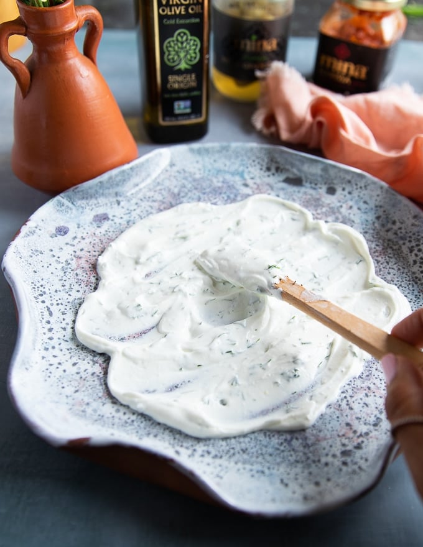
[request] how long is the thing, the jug handle seen at [91, 30]
(in inches)
[reply] Roughly 1.9 inches at its longest.
[request] For a 2 inches opening, is the jug handle seen at [91, 30] narrow enough? (Y/N)
[reply] Y.
[request] Estimate the physical length of the jar label seen at [351, 66] from the picture. (in inches)
[reply] Best guess, 2.9 inches.
